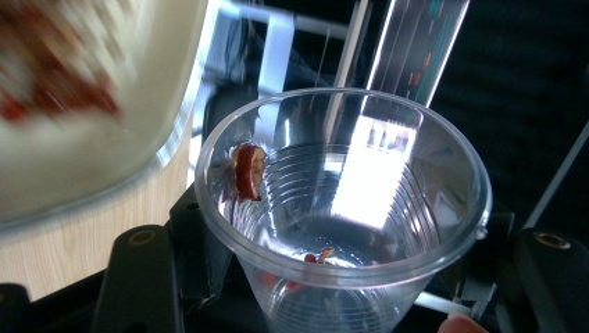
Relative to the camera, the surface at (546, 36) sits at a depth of 72.8 inches.
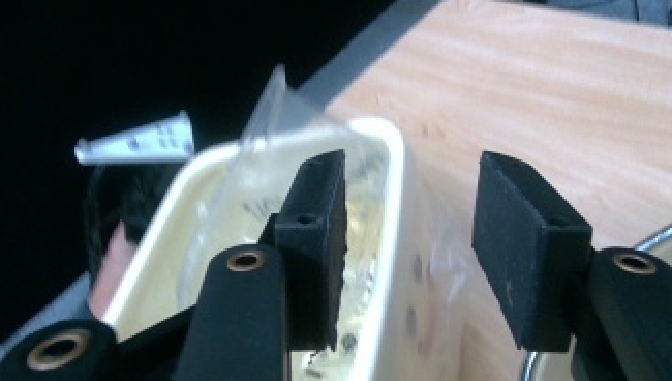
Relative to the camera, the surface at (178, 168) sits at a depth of 12.7 inches.
